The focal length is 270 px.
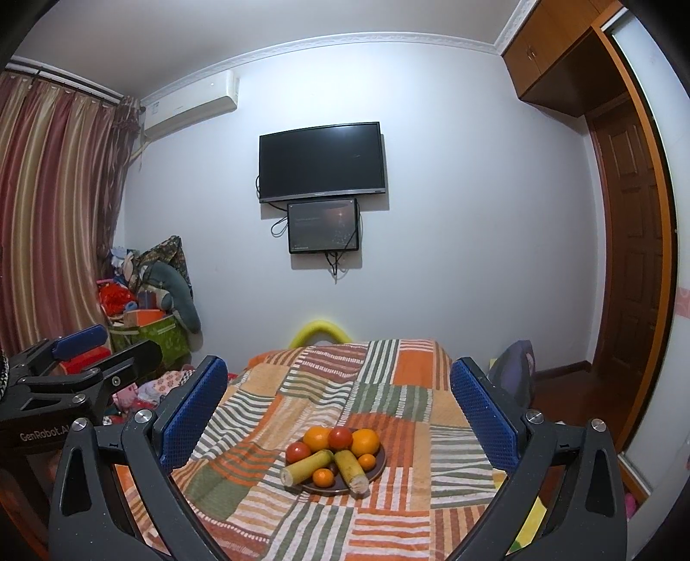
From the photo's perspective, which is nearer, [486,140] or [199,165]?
[486,140]

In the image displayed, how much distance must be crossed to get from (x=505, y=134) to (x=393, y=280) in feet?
4.096

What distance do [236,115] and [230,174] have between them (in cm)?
45.8

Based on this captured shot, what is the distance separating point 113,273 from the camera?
4.977 feet

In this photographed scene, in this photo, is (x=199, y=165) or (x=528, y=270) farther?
(x=199, y=165)

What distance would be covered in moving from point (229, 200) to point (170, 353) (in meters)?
1.077

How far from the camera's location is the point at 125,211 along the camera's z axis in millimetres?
1679

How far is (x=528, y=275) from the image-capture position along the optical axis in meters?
1.387

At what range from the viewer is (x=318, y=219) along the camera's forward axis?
142.9 centimetres

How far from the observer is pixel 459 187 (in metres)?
1.377

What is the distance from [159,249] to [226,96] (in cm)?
113.4

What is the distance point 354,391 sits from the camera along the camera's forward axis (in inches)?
26.97

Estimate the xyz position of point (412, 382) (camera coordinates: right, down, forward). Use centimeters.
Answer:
(21.0, 26.9, 69.7)

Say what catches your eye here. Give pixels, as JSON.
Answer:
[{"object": "full striped curtain", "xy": [52, 215]}]

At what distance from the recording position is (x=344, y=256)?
1522mm

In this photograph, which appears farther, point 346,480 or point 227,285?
point 227,285

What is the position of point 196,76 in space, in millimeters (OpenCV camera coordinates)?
(-1096, -1635, 1375)

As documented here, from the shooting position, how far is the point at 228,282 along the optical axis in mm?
1633
